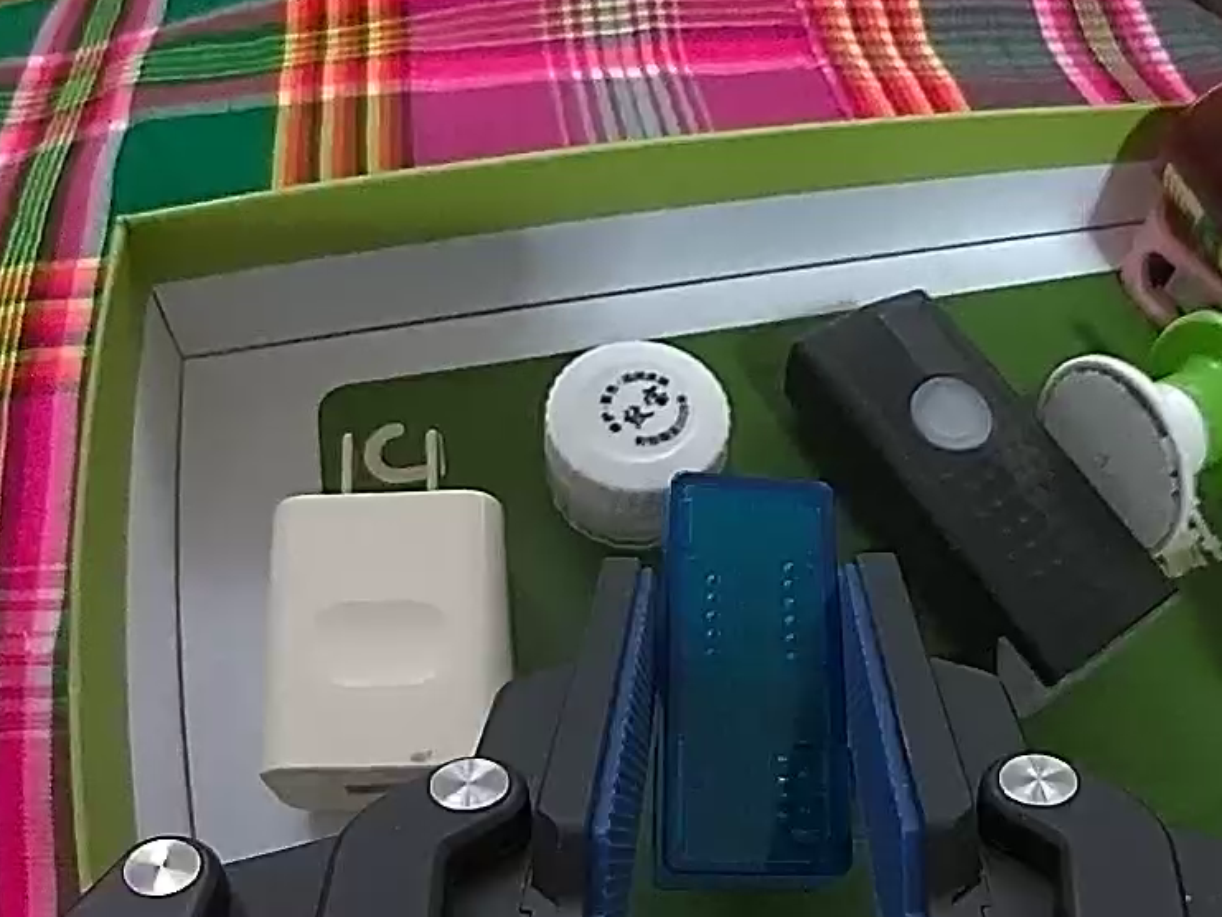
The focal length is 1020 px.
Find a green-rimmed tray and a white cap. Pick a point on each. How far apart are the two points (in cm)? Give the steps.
Green-rimmed tray: at (578, 220), depth ~ 16.4 cm
White cap: at (639, 418), depth ~ 14.3 cm
Gap in the image plane ~ 3.3 cm
Depth gap = 16.4 - 14.3 = 2.1 cm
Distance = sqrt(gap in the image plane**2 + depth gap**2) = sqrt(3.3**2 + 2.1**2) = 3.9 cm
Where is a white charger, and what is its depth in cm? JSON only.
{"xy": [388, 640], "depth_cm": 11.5}
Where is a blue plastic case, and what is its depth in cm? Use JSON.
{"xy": [751, 673], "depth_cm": 11.1}
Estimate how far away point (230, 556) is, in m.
0.14
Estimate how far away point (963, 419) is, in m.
0.15
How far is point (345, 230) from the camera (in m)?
0.15
